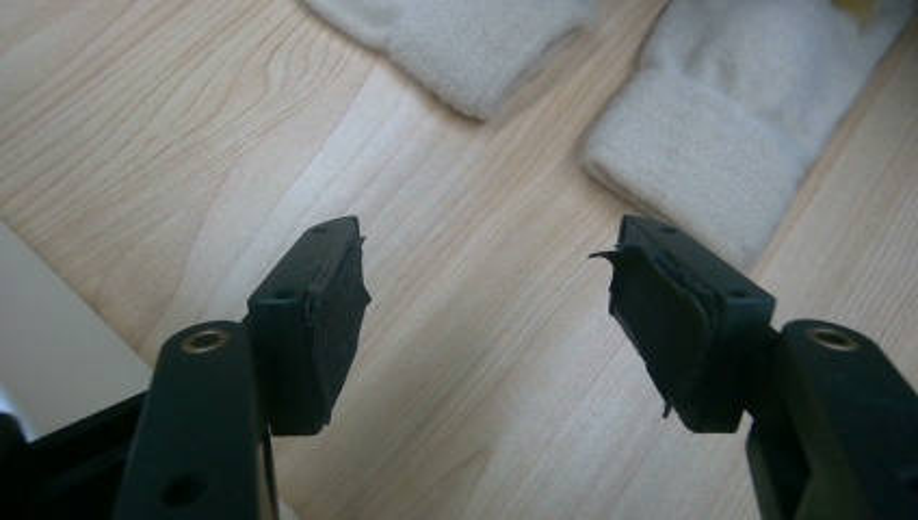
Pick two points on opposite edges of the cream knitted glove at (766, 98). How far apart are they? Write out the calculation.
Real span ≈ 8.5 cm
Opposite edges: (656, 29), (828, 137)
Span in the image = √((828 - 656)² + (137 - 29)²) = 203 px
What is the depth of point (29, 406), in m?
0.141
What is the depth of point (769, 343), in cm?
7.4
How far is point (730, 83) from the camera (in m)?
0.178
